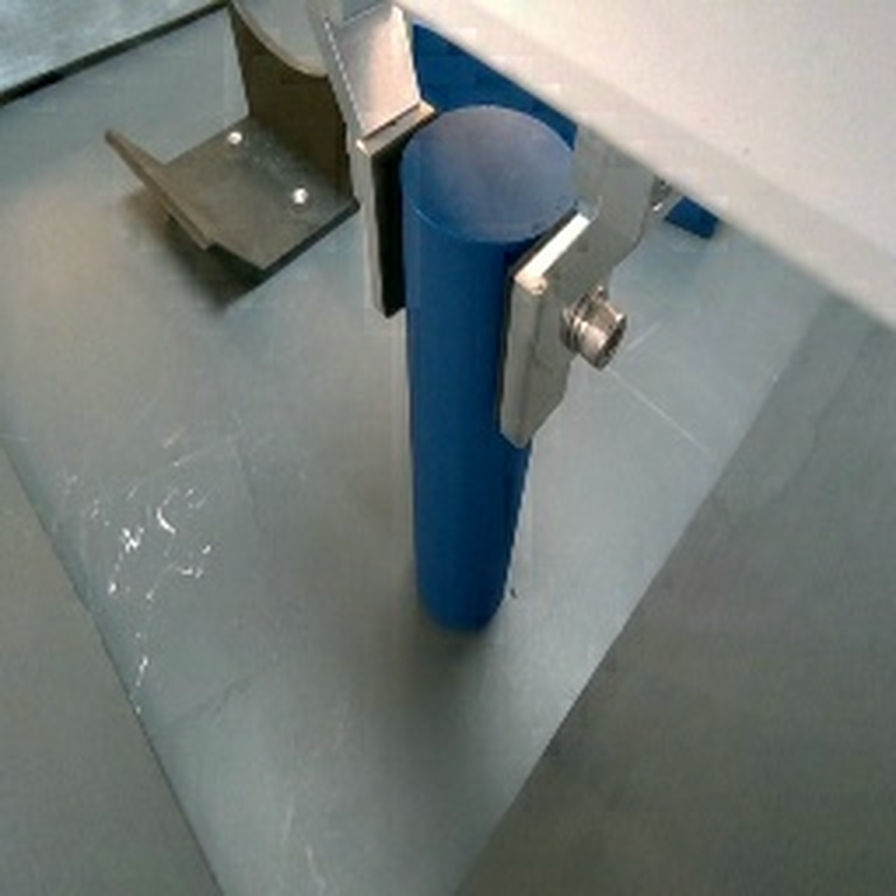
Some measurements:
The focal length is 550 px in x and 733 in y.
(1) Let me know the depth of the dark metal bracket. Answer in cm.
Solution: 36.5 centimetres from the camera.
